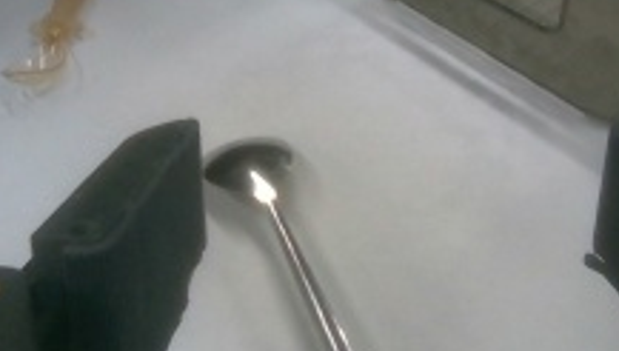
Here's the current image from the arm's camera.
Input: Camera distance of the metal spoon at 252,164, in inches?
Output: 10.1 in
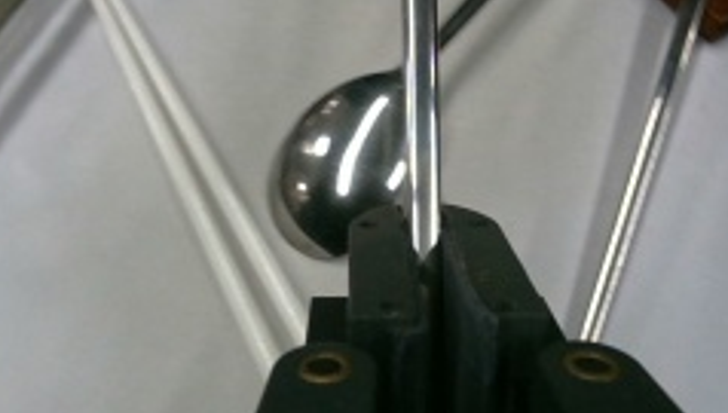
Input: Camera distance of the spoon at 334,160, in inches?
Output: 6.8 in
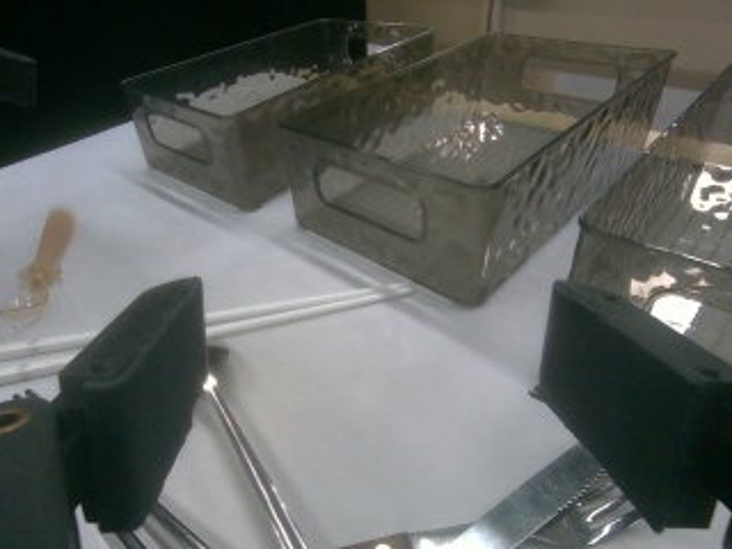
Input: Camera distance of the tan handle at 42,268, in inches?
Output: 12.9 in
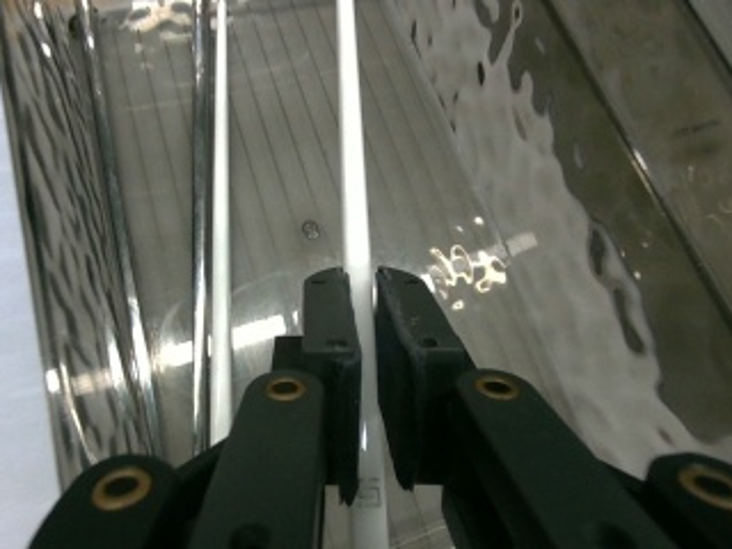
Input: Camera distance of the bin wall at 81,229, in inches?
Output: 5.6 in
